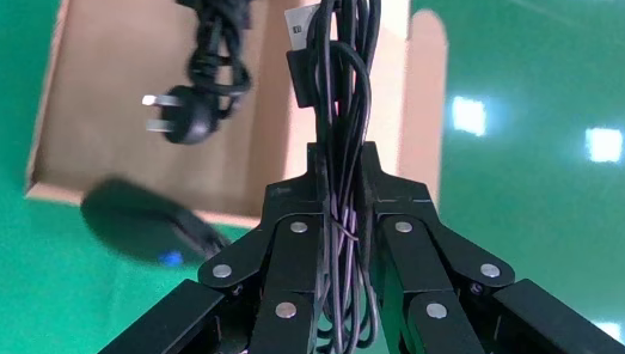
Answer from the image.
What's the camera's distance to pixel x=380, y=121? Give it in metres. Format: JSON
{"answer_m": 0.502}
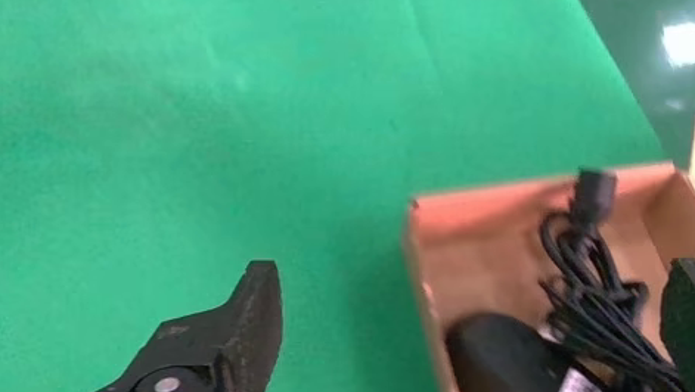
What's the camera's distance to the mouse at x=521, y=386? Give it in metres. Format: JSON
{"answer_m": 0.304}
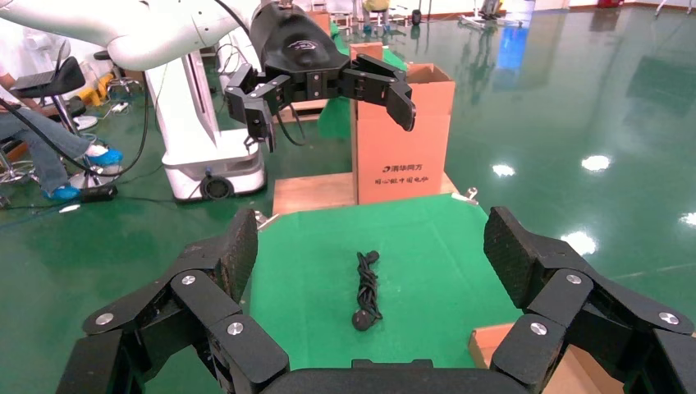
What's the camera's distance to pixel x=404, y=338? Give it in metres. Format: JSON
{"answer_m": 0.622}
